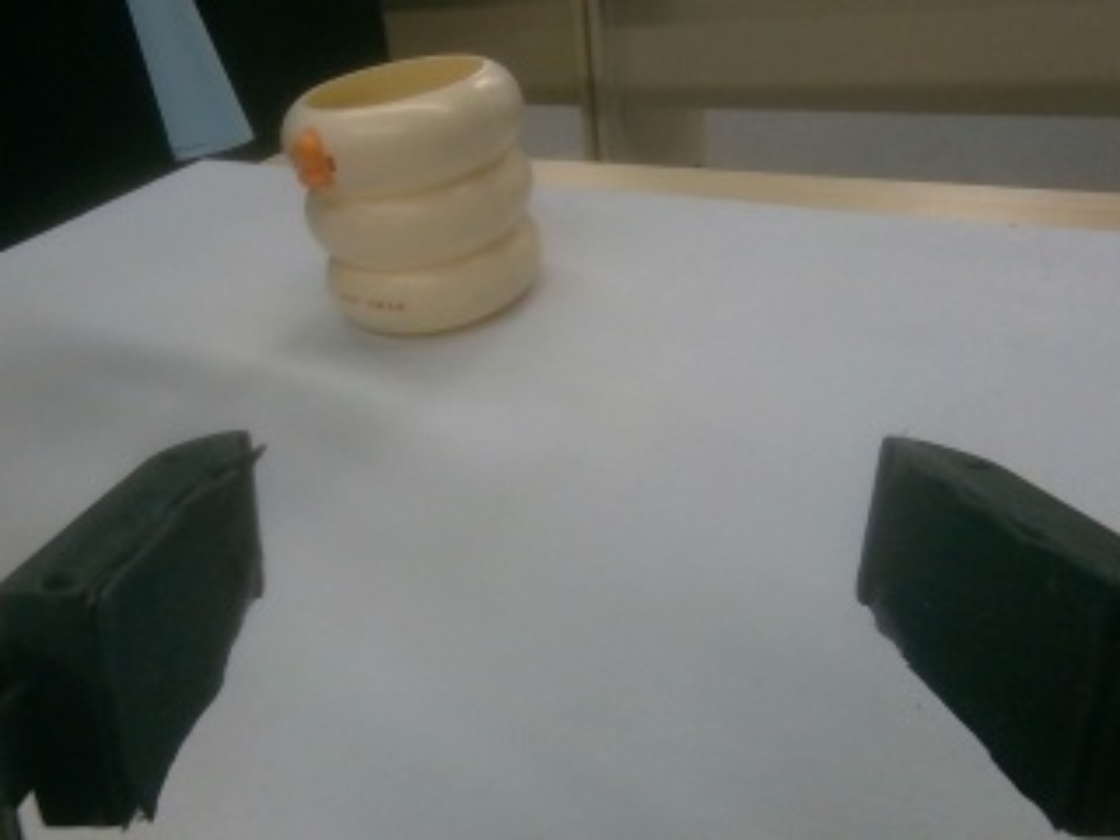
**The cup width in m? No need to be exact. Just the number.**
0.10

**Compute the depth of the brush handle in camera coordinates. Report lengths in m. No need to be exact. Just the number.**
0.28

